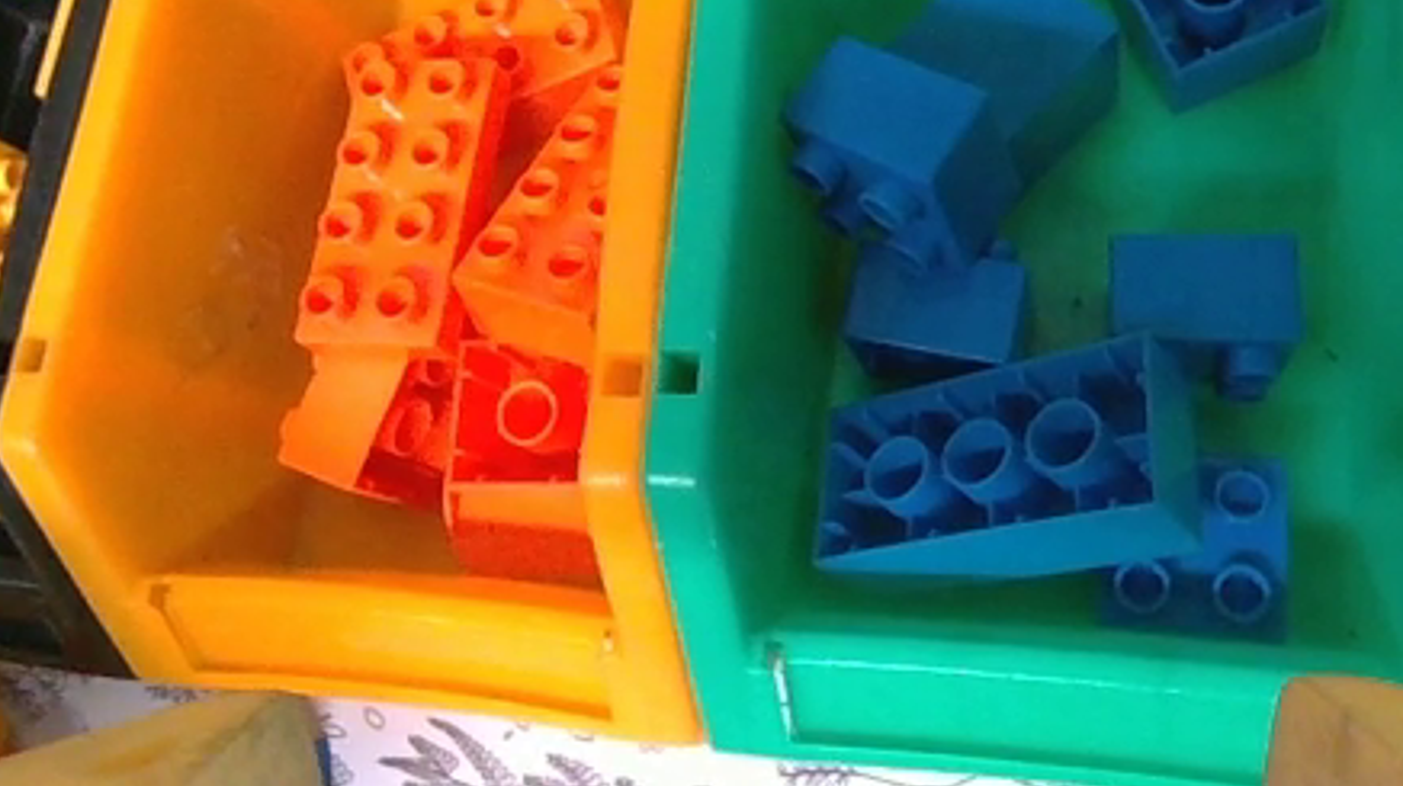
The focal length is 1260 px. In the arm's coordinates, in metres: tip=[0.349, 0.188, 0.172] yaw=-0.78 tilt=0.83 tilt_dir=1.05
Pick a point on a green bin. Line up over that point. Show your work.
Green bin: at (1089, 684)
Going straight down, the gripper lands at: (989, 732)
Gap right in the image ≈ 0.016 m
Gap up in the image ≈ 0.006 m
Image right, in the arm's axes = (cos(yaw), sin(yaw)) = (cos(-0.78), sin(-0.78)) = (0.711, -0.703)
Image up, in the arm's axes = (-sin(yaw), cos(yaw)) = (0.703, 0.711)
Move = gap right × image right + gap up × image up = 0.016 × (0.711, -0.703) + 0.006 × (0.703, 0.711) = (0.016, -0.007) m
Goal = tip + move = (0.349, 0.188) + (0.016, -0.007) = (0.365, 0.181) m
Distance to move = √(0.016² + (-0.007)²) = 0.017 m
Lined up already (within 0.02 m)? 0.017 < 0.02, so yes
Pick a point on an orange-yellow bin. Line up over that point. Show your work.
Orange-yellow bin: at (191, 139)
Going straight down, the gripper lands at: (989, 732)
Gap right in the image ≈ -0.146 m
Gap up in the image ≈ 0.114 m
Image right, in the arm's axes = (cos(yaw), sin(yaw)) = (cos(-0.78), sin(-0.78)) = (0.711, -0.703)
Image up, in the arm's axes = (-sin(yaw), cos(yaw)) = (0.703, 0.711)
Move = gap right × image right + gap up × image up = -0.146 × (0.711, -0.703) + 0.114 × (0.703, 0.711) = (-0.024, 0.184) m
Goal = tip + move = (0.349, 0.188) + (-0.024, 0.184) = (0.325, 0.372) m
Distance to move = √((-0.024)² + 0.184²) = 0.186 m
Lined up already (within 0.02 m)? 0.186 ≥ 0.02, so no
